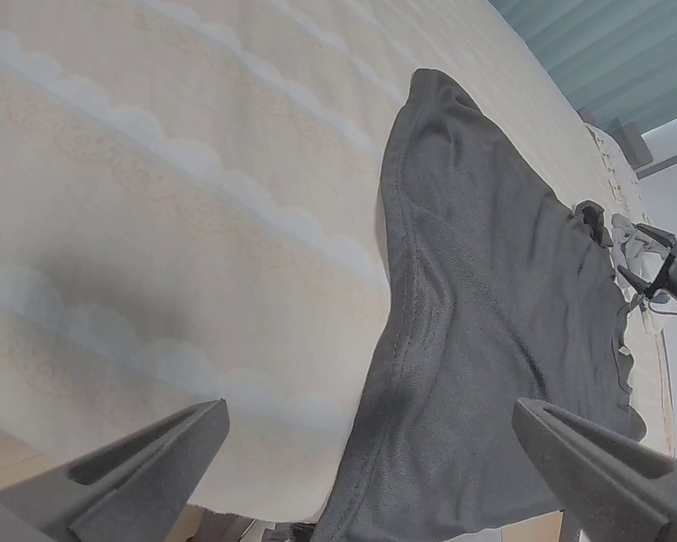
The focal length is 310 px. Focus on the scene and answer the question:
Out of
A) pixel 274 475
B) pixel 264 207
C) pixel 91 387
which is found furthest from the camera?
pixel 264 207

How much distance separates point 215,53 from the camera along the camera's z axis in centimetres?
14.0

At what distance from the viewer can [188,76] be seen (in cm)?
12.8

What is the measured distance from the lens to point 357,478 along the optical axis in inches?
5.06

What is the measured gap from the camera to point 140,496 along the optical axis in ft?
0.174

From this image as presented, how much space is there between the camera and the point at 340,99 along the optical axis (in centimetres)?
18.6

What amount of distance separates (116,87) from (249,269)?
0.329 feet

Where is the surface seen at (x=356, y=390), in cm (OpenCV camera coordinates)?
(0.8, 5.5, 14.1)

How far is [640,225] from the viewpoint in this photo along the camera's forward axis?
0.606 metres

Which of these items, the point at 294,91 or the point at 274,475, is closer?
the point at 274,475

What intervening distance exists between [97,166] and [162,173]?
2.6 cm

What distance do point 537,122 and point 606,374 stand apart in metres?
0.462

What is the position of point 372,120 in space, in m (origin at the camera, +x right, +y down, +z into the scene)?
(0.022, -0.102, 0.198)

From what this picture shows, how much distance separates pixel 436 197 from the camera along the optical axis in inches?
8.16

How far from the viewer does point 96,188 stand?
0.098m

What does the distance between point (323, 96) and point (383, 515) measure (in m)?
0.238

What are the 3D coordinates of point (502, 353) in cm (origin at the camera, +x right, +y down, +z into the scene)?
(11.3, 5.9, 19.6)

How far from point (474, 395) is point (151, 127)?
0.721ft

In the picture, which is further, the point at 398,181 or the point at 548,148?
the point at 548,148

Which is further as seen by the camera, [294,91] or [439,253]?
[439,253]

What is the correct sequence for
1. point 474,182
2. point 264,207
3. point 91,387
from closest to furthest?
point 91,387 < point 264,207 < point 474,182

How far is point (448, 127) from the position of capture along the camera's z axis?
24.1 cm

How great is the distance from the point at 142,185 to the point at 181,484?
102mm
